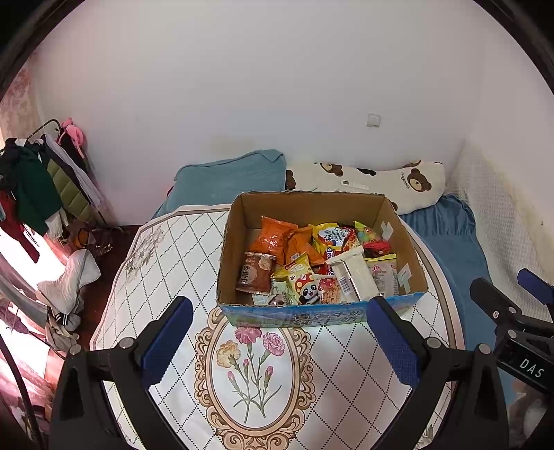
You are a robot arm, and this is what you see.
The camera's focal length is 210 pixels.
Distance from camera: which is greater, pixel (118,174) or pixel (238,175)? Tell me briefly. -> Pixel (118,174).
Is the distance from the camera to pixel (232,354) smaller than the distance from the camera to pixel (367,248)? -> Yes
Locate the cardboard box with one point. -> (239,239)
depth of the carnation medallion
Tell me briefly. -> 305 mm from the camera.
